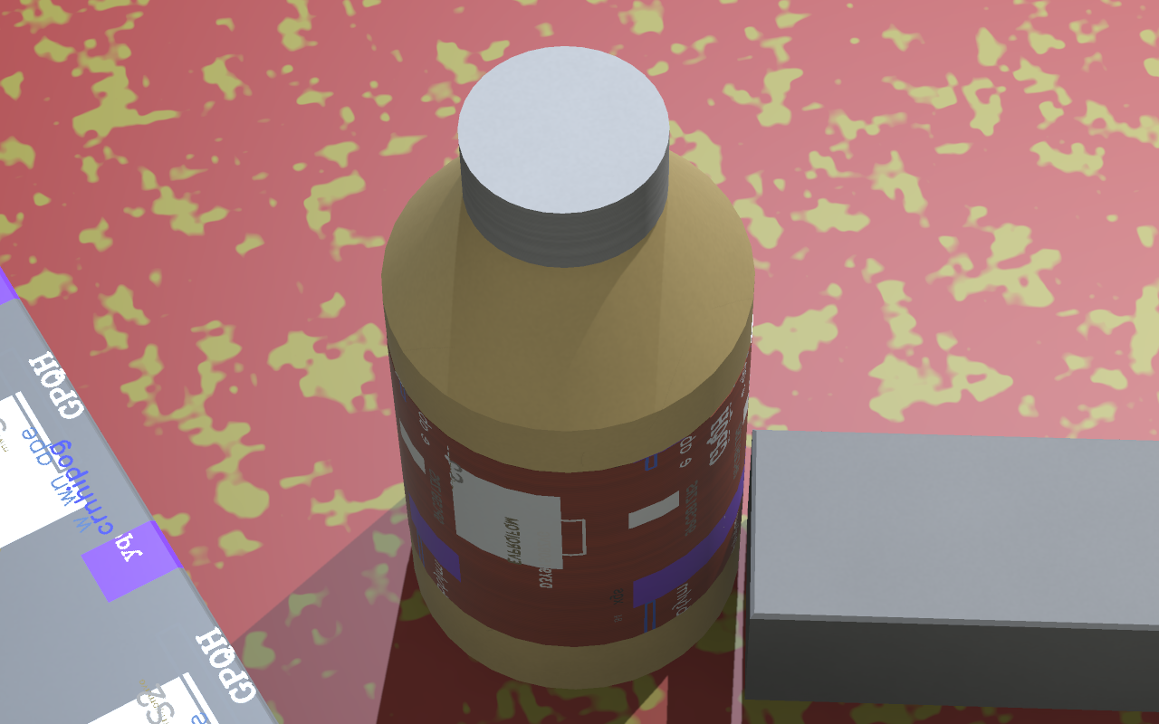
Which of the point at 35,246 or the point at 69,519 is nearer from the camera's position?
the point at 69,519

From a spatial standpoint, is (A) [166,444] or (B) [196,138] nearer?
(A) [166,444]

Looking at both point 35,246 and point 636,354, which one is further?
point 35,246

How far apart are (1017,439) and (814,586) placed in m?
0.044

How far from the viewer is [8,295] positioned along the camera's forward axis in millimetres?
474

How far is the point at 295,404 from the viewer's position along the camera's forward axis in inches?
21.69

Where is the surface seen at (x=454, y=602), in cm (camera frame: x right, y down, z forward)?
(-2.1, 4.0, 51.0)

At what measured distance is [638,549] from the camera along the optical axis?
0.484 meters

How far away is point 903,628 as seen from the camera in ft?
1.619

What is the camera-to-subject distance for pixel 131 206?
0.576 m

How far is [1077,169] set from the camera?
57.7cm

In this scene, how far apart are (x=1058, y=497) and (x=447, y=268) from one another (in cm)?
11.6

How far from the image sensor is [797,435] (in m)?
0.511

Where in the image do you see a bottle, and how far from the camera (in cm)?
(570, 376), 44.8 cm

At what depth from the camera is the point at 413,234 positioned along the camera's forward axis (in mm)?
462

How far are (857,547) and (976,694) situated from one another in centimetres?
3.5

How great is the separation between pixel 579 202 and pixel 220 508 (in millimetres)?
134

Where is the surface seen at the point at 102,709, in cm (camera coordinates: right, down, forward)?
(-6.7, 4.9, 43.4)
